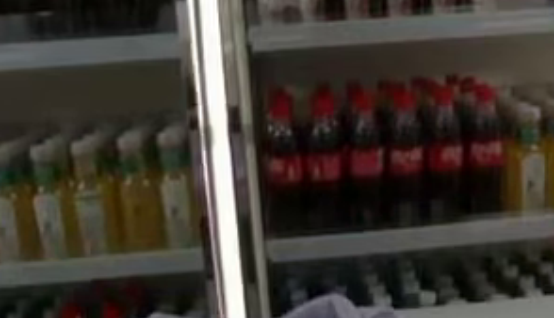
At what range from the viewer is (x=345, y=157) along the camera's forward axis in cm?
108.3

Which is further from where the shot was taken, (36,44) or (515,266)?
(515,266)

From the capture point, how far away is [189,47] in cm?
93.4

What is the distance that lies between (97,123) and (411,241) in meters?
0.688

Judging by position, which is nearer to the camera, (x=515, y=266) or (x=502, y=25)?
(x=502, y=25)

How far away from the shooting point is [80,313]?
3.818 ft

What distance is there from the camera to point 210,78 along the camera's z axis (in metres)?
0.938

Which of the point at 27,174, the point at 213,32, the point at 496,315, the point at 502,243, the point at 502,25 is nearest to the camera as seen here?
the point at 496,315

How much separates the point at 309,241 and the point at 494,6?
513 millimetres

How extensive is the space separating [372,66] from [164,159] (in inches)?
20.90

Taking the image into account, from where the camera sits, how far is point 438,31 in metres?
1.040

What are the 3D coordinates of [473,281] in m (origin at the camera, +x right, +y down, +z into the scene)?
(0.389, 0.241, 1.187)

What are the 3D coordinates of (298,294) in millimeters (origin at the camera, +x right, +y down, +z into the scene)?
(44, 267, 1214)

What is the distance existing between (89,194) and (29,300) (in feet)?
1.289

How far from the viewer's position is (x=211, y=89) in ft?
3.079

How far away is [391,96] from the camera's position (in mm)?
1140

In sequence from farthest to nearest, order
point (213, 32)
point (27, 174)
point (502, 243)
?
point (502, 243) → point (27, 174) → point (213, 32)

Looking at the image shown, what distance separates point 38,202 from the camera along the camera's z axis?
1.092m

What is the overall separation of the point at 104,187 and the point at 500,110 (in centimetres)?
71.1

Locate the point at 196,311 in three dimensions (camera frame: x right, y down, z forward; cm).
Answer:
(-15.2, 29.5, 120.4)

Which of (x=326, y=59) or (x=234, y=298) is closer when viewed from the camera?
(x=234, y=298)

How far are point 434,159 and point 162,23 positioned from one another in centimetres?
51.3

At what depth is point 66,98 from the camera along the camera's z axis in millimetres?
1410
